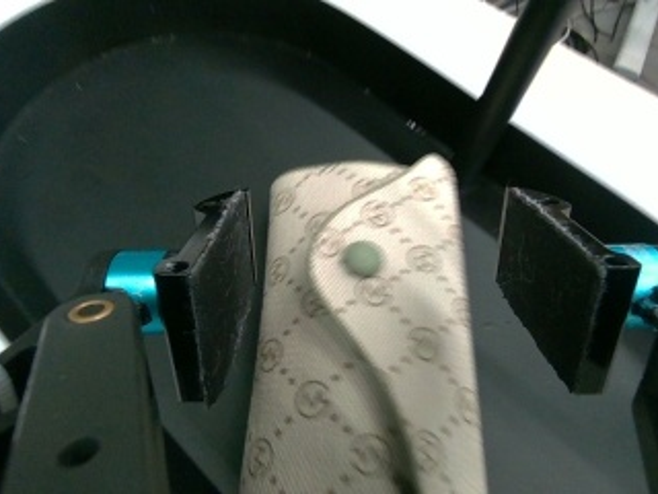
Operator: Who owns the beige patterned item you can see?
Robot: I can't tell who owns it from this photo.
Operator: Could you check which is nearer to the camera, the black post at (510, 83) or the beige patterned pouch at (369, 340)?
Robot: That's the beige patterned pouch.
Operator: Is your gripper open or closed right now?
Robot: It's open.
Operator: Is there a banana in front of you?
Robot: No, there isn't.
